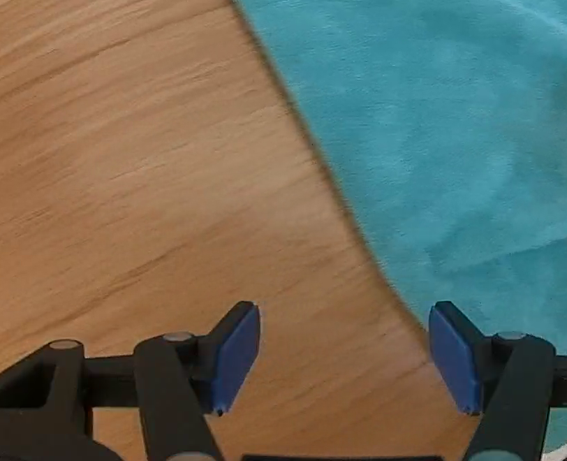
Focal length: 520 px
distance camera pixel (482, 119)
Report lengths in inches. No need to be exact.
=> 8
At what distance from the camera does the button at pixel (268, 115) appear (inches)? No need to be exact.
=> Not in view
